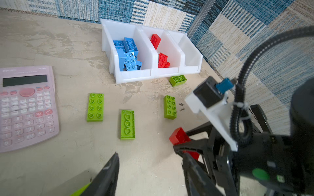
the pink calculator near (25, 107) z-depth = 0.196 m
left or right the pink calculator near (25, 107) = Left
